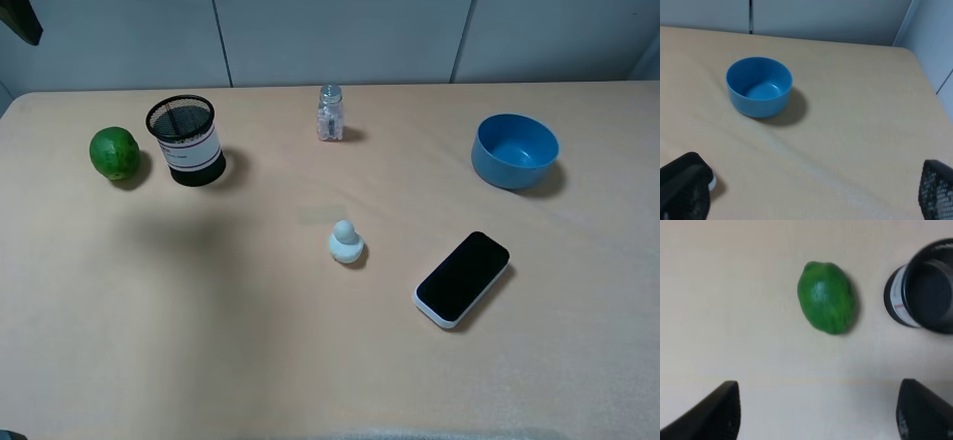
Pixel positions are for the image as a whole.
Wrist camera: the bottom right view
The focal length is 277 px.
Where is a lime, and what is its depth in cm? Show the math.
Location: (827, 297)
Edges: (826, 262), (826, 332)
Apparent size = 332 - 262 = 70 px
True size ≈ 7.2 cm
Distance from the camera = focal length × true size / apparent size = 277 × 7.2 / 70 = 28.5 cm
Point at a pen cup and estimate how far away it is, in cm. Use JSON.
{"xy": [925, 289], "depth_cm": 24.3}
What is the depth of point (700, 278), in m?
0.333
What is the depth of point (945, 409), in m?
0.094
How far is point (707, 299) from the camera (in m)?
0.334
